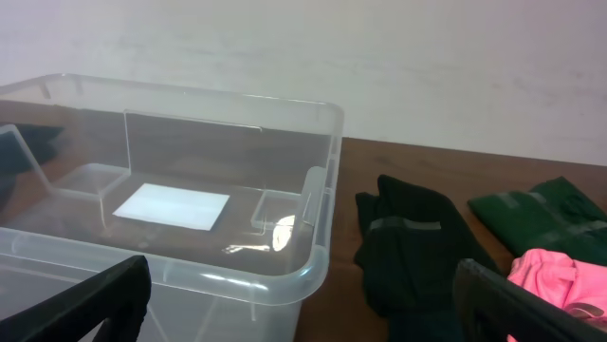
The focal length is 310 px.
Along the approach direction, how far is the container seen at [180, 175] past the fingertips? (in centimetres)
32 centimeters
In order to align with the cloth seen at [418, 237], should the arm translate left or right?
Right
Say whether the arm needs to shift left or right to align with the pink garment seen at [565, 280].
Right
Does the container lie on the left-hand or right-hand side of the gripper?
Left
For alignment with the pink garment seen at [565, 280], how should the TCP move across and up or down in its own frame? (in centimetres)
Right: 23 centimeters and down: 13 centimeters
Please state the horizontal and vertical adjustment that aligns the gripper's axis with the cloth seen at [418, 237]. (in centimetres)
Right: 12 centimeters and down: 12 centimeters
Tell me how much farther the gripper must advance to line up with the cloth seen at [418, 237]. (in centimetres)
19 centimeters
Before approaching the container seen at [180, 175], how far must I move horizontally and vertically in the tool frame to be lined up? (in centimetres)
Left: 17 centimeters and down: 12 centimeters
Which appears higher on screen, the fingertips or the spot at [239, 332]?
The fingertips
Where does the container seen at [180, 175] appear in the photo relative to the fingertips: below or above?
Above
